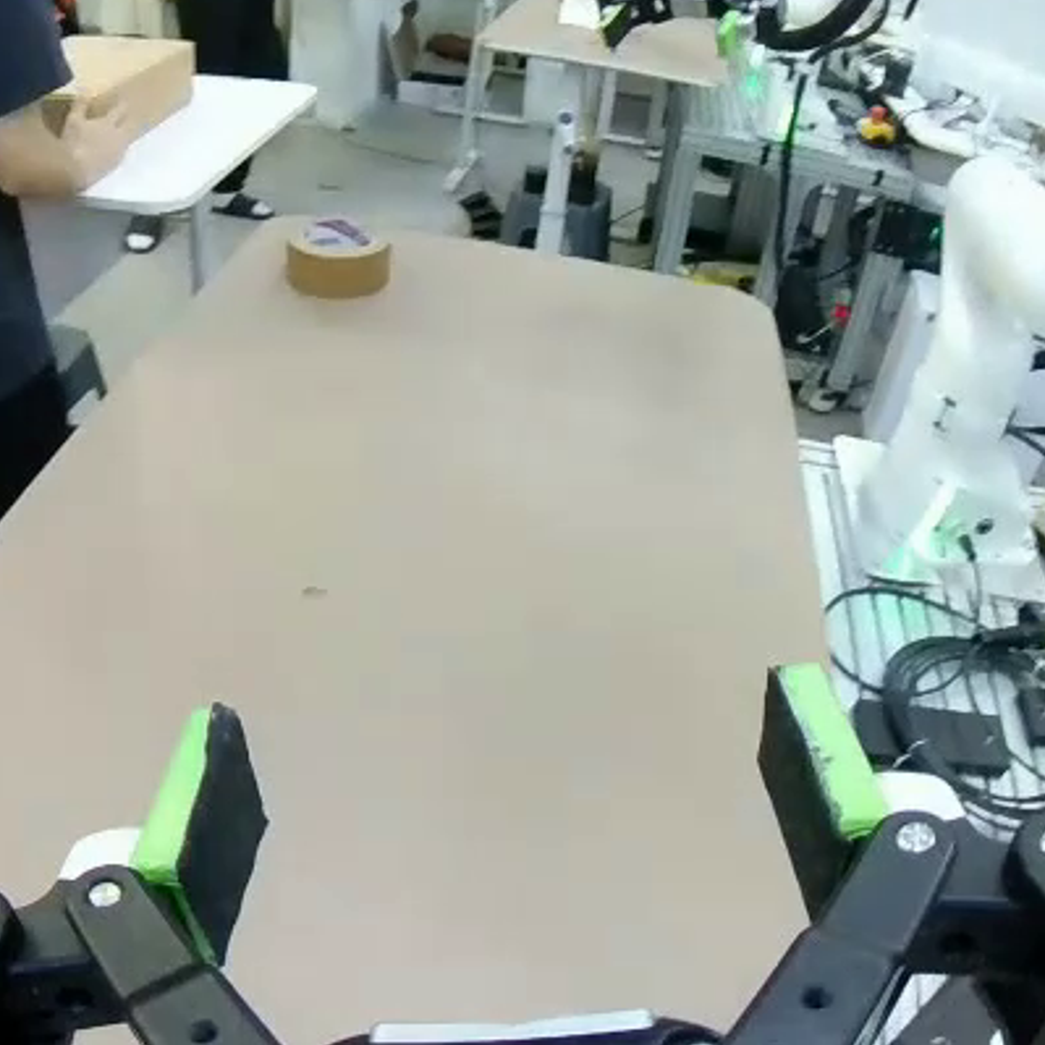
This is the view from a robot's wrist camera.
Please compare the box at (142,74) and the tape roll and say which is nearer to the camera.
Of the box at (142,74) and the tape roll, nearest the camera position is the tape roll.
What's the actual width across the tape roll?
From the image, the width of the tape roll is estimated at 0.104 metres.
